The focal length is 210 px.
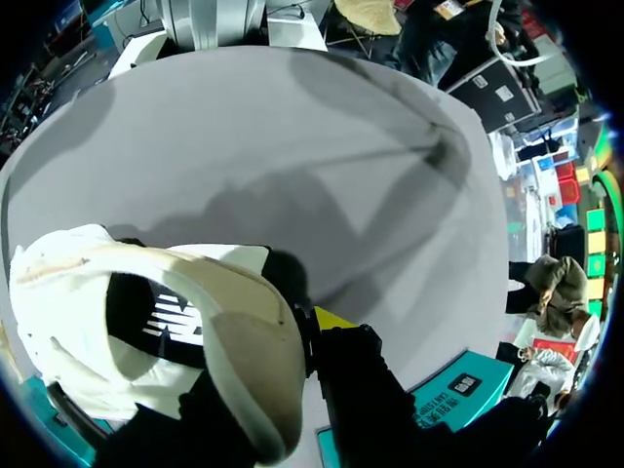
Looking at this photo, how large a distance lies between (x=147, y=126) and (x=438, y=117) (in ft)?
1.677

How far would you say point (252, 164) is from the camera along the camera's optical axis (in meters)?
0.213

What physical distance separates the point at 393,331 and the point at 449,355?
203 mm

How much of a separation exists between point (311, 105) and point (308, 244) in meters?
0.182

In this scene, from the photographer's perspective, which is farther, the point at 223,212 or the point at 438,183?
the point at 438,183

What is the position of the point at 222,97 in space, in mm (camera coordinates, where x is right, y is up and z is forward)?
(-106, 175, 207)

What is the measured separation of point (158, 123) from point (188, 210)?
0.427 feet

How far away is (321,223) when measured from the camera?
229mm

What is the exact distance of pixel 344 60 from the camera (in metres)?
0.263

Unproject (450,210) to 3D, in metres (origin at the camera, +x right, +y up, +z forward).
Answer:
(0.256, 0.041, 0.296)

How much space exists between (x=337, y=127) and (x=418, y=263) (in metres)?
0.221

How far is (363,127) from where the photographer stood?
0.842ft

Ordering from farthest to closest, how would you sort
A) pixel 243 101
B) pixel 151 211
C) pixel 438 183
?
pixel 438 183, pixel 243 101, pixel 151 211

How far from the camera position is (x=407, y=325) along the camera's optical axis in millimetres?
253

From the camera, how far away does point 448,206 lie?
0.294 metres

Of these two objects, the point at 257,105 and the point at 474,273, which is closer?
the point at 257,105

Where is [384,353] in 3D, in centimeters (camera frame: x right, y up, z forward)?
(11.2, -16.9, 24.0)

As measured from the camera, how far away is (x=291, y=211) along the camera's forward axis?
0.221m

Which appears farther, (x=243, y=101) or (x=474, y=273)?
(x=474, y=273)

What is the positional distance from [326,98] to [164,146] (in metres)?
0.222

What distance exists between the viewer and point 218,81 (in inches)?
8.11

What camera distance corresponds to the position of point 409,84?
0.303m

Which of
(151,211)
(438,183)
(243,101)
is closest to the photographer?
(151,211)
